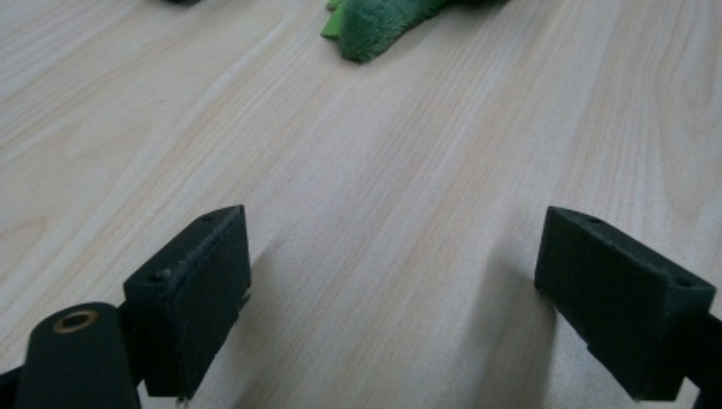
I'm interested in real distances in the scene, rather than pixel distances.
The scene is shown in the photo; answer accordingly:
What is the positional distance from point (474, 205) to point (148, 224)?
10.0 cm

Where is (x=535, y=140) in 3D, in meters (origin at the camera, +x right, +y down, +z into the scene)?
(0.060, -0.022, 0.127)

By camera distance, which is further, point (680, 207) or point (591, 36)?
point (591, 36)

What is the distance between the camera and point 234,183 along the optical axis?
4.65 inches

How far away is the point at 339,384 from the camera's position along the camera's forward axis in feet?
0.299

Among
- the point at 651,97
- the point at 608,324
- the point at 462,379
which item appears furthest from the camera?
the point at 651,97

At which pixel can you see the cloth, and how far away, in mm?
[383,26], 137 mm

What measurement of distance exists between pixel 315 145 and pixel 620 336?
0.316 feet

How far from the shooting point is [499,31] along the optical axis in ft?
0.505

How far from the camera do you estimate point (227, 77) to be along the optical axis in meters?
0.140

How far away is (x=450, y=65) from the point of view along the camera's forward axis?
14.4cm

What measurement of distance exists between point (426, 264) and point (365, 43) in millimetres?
86

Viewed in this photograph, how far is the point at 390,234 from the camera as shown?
110 millimetres

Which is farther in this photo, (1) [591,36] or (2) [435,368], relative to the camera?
(1) [591,36]

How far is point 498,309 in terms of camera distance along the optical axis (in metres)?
0.100

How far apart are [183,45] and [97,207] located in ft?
0.245

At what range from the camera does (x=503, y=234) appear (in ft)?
0.362

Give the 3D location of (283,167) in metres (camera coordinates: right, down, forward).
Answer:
(-0.025, -0.012, 0.121)
